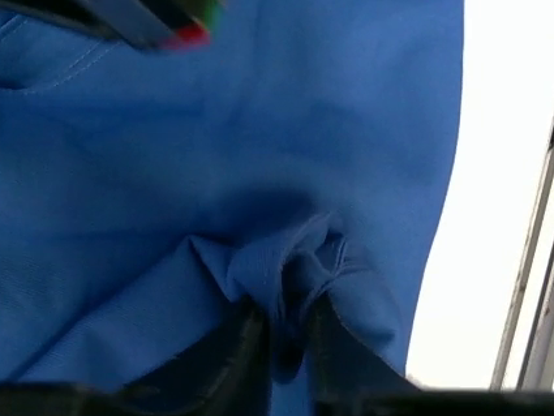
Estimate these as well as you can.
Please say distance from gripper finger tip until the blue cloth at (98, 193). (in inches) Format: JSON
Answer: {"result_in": 2.5}
